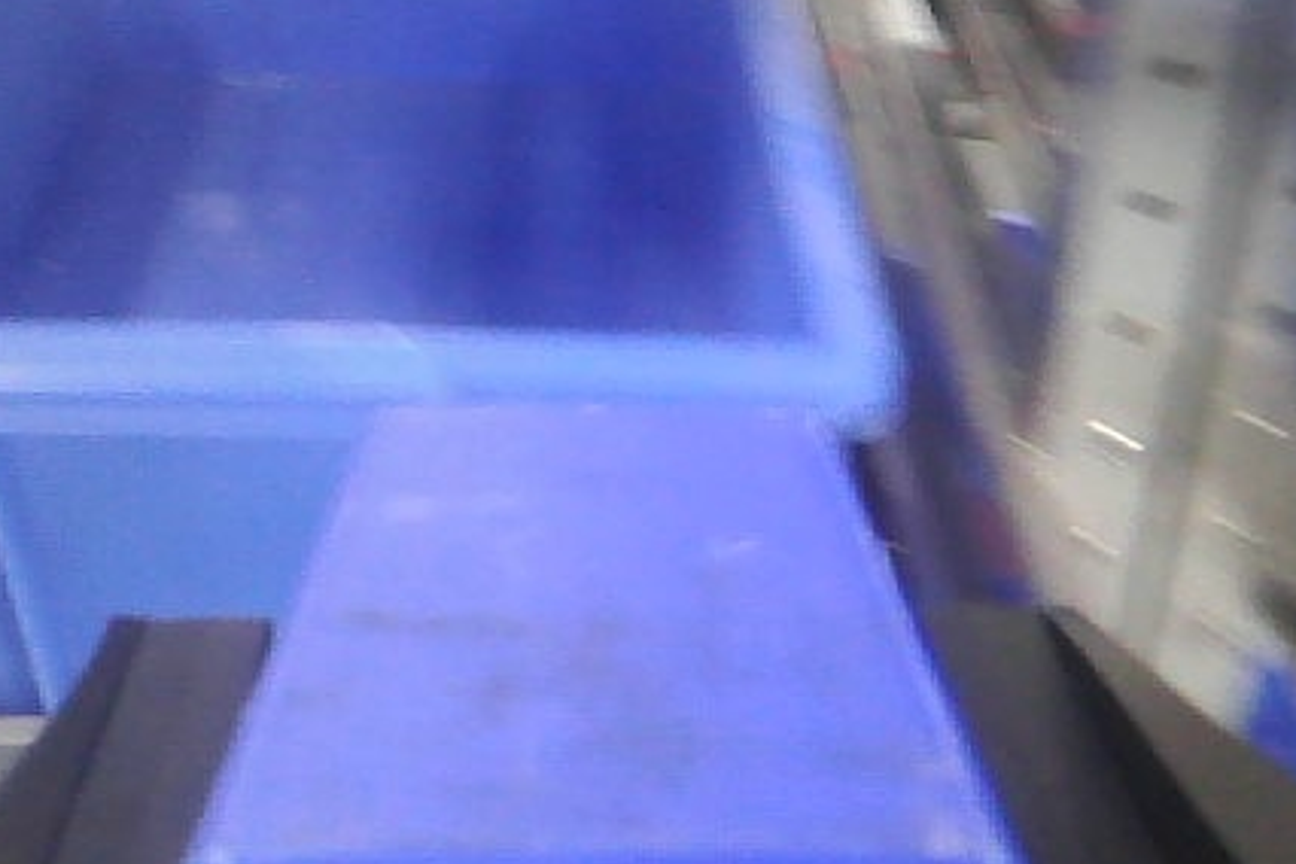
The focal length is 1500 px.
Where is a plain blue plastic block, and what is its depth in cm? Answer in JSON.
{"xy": [603, 795], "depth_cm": 7.4}
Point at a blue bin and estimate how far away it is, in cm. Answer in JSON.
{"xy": [232, 111], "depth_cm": 78.6}
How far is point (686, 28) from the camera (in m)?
0.745
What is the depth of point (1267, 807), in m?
0.083
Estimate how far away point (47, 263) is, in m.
0.674
